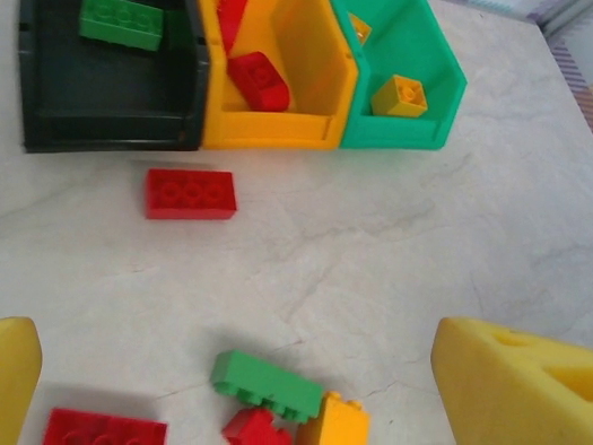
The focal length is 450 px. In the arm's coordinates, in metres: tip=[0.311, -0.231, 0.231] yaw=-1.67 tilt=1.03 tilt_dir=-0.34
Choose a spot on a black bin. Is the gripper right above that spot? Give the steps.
Black bin: at (105, 123)
Where the gripper would land: (107, 400)
Offset right in the picture ≈ -0.029 m
Offset up in the picture ≈ 0.162 m
Picture right, in the arm's axes = (cos(yaw), sin(yaw)) = (cos(-1.67), sin(-1.67)) = (-0.099, -0.995)
Picture up, in the arm's axes = (-sin(yaw), cos(yaw)) = (0.995, -0.099)
Move = offset right × picture right + offset up × picture up = -0.029 × (-0.099, -0.995) + 0.162 × (0.995, -0.099) = (0.164, 0.013) m
New position = tip + move = (0.311, -0.231) + (0.164, 0.013) = (0.475, -0.218) m
Distance to move = √(0.164² + 0.013²) = 0.165 m
Lined up (within 0.02 m)? 0.165 ≥ 0.02, so no
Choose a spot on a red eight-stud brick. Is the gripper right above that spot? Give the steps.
Red eight-stud brick: at (191, 192)
Where the gripper would land: (107, 400)
Offset right in the picture ≈ 0.037 m
Offset up in the picture ≈ 0.132 m
Picture right, in the arm's axes = (cos(yaw), sin(yaw)) = (cos(-1.67), sin(-1.67)) = (-0.099, -0.995)
Picture up, in the arm's axes = (-sin(yaw), cos(yaw)) = (0.995, -0.099)
Move = offset right × picture right + offset up × picture up = 0.037 × (-0.099, -0.995) + 0.132 × (0.995, -0.099) = (0.128, -0.050) m
New position = tip + move = (0.311, -0.231) + (0.128, -0.050) = (0.439, -0.281) m
Distance to move = √(0.128² + (-0.050)²) = 0.137 m
Lined up (within 0.02 m)? 0.137 ≥ 0.02, so no
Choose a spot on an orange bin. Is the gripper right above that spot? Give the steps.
Orange bin: at (268, 134)
Where the gripper would land: (107, 400)
Offset right in the picture ≈ 0.091 m
Offset up in the picture ≈ 0.183 m
Picture right, in the arm's axes = (cos(yaw), sin(yaw)) = (cos(-1.67), sin(-1.67)) = (-0.099, -0.995)
Picture up, in the arm's axes = (-sin(yaw), cos(yaw)) = (0.995, -0.099)
Move = offset right × picture right + offset up × picture up = 0.091 × (-0.099, -0.995) + 0.183 × (0.995, -0.099) = (0.173, -0.109) m
New position = tip + move = (0.311, -0.231) + (0.173, -0.109) = (0.484, -0.340) m
Distance to move = √(0.173² + (-0.109)²) = 0.204 m
Lined up (within 0.02 m)? 0.204 ≥ 0.02, so no
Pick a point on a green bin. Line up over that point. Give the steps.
Green bin: at (392, 134)
Where the gripper would land: (107, 400)
Offset right in the picture ≈ 0.211 m
Offset up in the picture ≈ 0.211 m
Picture right, in the arm's axes = (cos(yaw), sin(yaw)) = (cos(-1.67), sin(-1.67)) = (-0.099, -0.995)
Picture up, in the arm's axes = (-sin(yaw), cos(yaw)) = (0.995, -0.099)
Move = offset right × picture right + offset up × picture up = 0.211 × (-0.099, -0.995) + 0.211 × (0.995, -0.099) = (0.189, -0.231) m
New position = tip + move = (0.311, -0.231) + (0.189, -0.231) = (0.500, -0.462) m
Distance to move = √(0.189² + (-0.231)²) = 0.298 m
Already lined up (within 0.02 m)? 0.298 ≥ 0.02, so no
